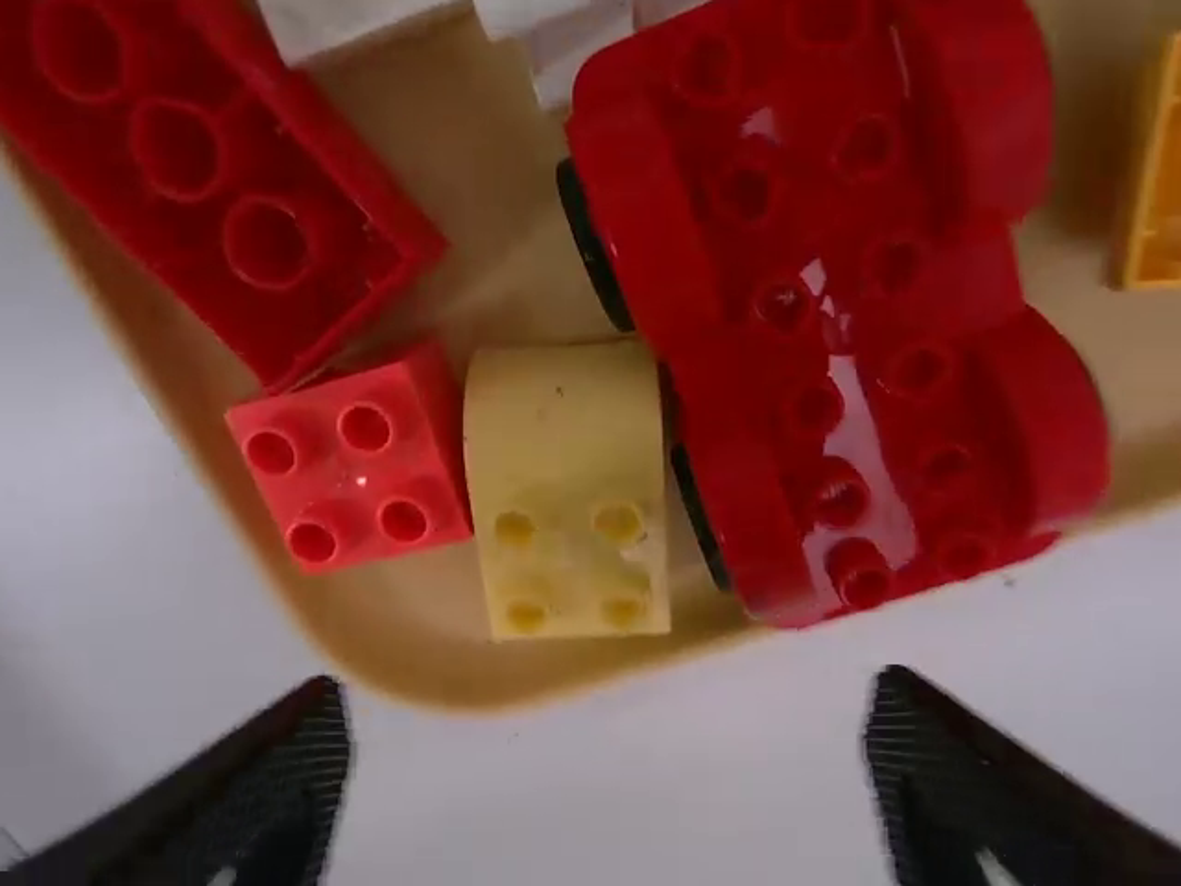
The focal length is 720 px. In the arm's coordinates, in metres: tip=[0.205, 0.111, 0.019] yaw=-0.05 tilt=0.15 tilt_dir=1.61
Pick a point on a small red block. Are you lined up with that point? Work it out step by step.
Small red block: at (353, 456)
Where the gripper would land: (611, 588)
Gap right in the picture ≈ -0.043 m
Gap up in the picture ≈ 0.024 m
Picture right, in the arm's axes = (cos(yaw), sin(yaw)) = (cos(-0.05), sin(-0.05)) = (0.999, -0.050)
Picture up, in the arm's axes = (-sin(yaw), cos(yaw)) = (0.050, 0.999)
Move = gap right * picture right + gap up * picture up = -0.043 * (0.999, -0.050) + 0.024 * (0.050, 0.999) = (-0.042, 0.026) m
New position = tip + move = (0.205, 0.111) + (-0.042, 0.026) = (0.163, 0.137) m
Distance to move = sqrt((-0.042)^2 + 0.026^2) = 0.049 m
Lined up (within 0.02 m)? 0.049 >= 0.02, so no
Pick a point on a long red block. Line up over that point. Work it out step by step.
Long red block: at (224, 176)
Where the gripper would land: (611, 588)
Gap right in the picture ≈ -0.054 m
Gap up in the picture ≈ 0.068 m
Picture right, in the arm's axes = (cos(yaw), sin(yaw)) = (cos(-0.05), sin(-0.05)) = (0.999, -0.050)
Picture up, in the arm's axes = (-sin(yaw), cos(yaw)) = (0.050, 0.999)
Move = gap right * picture right + gap up * picture up = -0.054 * (0.999, -0.050) + 0.068 * (0.050, 0.999) = (-0.051, 0.071) m
New position = tip + move = (0.205, 0.111) + (-0.051, 0.071) = (0.154, 0.182) m
Distance to move = sqrt((-0.051)^2 + 0.071^2) = 0.087 m
Lined up to begin with (within 0.02 m)? 0.087 >= 0.02, so no
